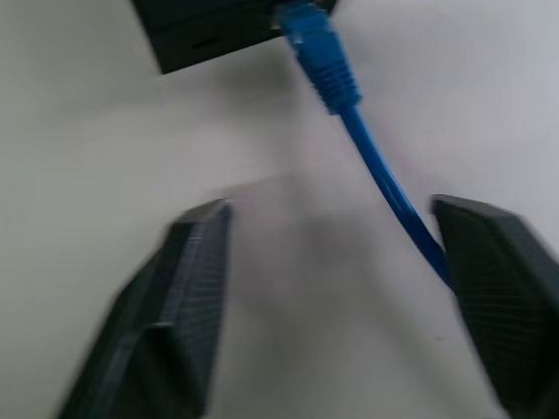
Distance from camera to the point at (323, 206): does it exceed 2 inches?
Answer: Yes
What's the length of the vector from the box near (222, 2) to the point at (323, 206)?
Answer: Looks like 2.3 inches.
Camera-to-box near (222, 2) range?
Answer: Close to 3.7 inches.
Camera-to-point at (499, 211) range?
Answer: Approximately 3.1 inches.
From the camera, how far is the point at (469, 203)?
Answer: The depth is 3.5 inches.
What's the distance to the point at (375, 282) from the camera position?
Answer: That's 4.1 inches.
